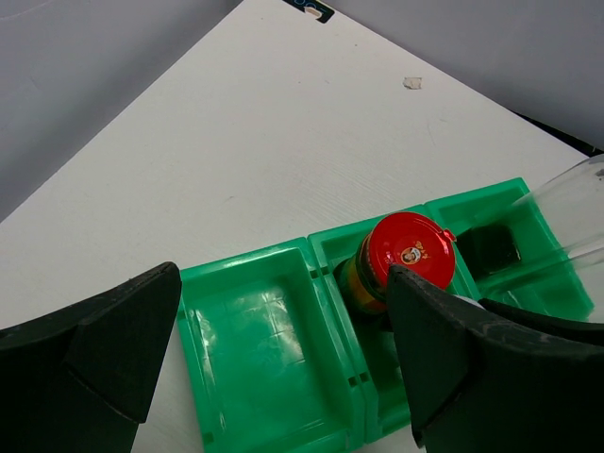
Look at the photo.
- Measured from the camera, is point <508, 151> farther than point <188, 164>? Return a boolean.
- true
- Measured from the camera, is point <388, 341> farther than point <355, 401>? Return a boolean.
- true
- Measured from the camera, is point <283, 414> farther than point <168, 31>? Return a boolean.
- false
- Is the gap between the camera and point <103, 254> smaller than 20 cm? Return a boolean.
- false
